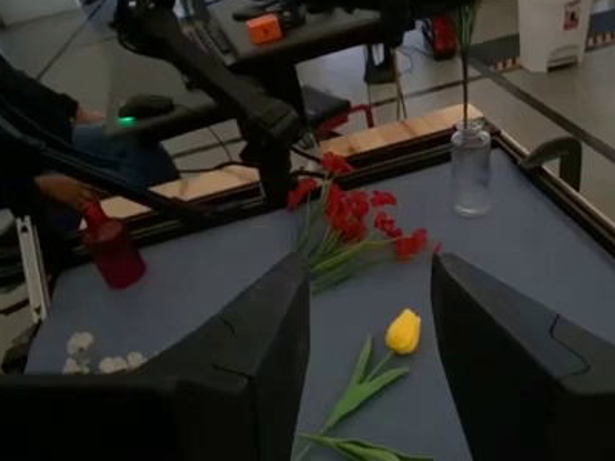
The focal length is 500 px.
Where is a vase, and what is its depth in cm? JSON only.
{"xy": [471, 137], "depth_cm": 65.4}
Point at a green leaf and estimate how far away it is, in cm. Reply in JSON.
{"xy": [359, 392], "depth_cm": 50.0}
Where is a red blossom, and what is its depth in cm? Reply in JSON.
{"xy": [334, 163], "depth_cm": 79.0}
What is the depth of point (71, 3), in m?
5.345
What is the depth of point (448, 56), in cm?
356.8
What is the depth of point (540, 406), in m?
0.061
